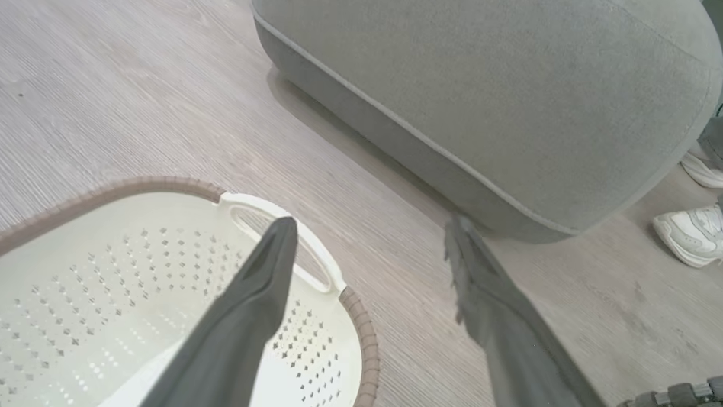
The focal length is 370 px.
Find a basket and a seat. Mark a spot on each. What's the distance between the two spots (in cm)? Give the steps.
Basket: pixel (49, 301), depth ≈ 25.2 cm
Seat: pixel (476, 72), depth ≈ 41.3 cm
Difference across the image ≈ 39.5 cm
Depth difference = 41.3 - 25.2 = 16.1 cm
Total distance = sqrt(difference across the image^2 + depth difference^2) = sqrt(39.5^2 + 16.1^2) = 42.7 cm
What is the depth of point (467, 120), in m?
0.443
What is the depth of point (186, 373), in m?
0.063
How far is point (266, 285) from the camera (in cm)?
8.5
